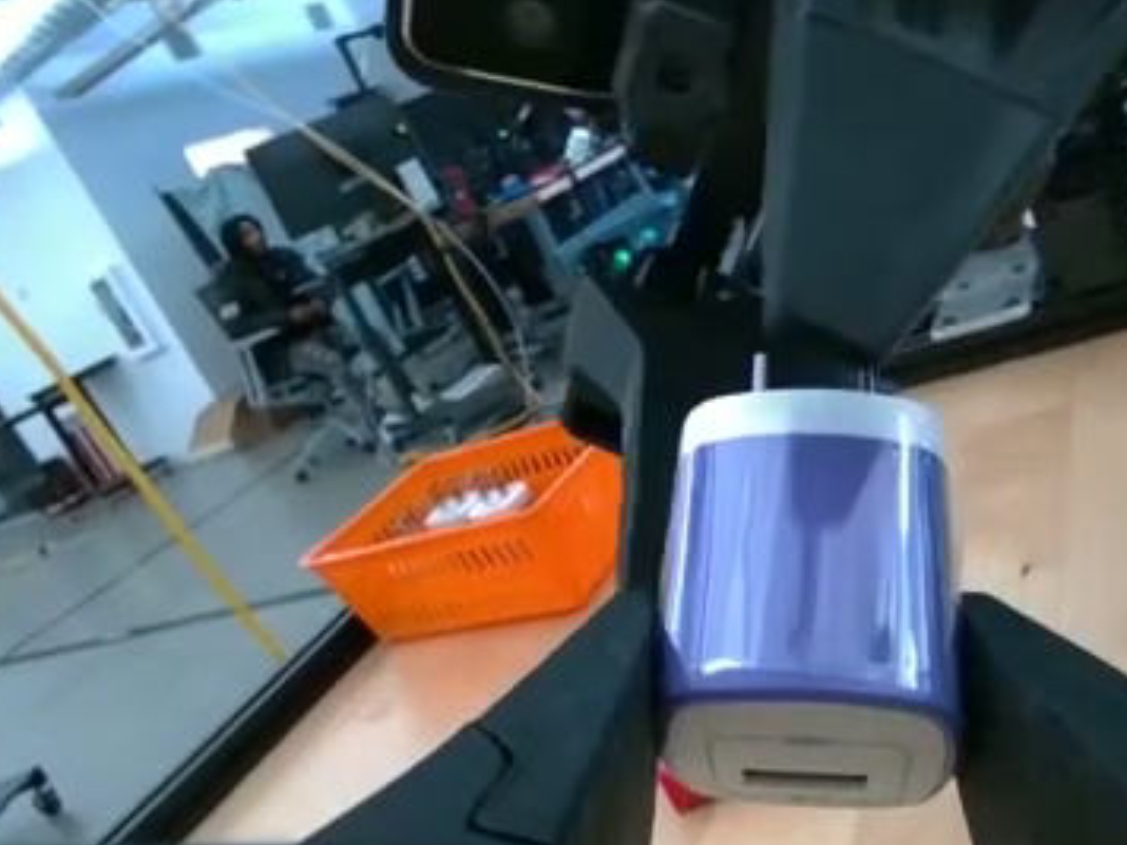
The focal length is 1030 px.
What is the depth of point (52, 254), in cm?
471.8
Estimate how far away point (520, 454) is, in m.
0.542
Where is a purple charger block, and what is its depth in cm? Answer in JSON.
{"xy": [812, 555], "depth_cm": 9.3}
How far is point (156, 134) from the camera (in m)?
4.629
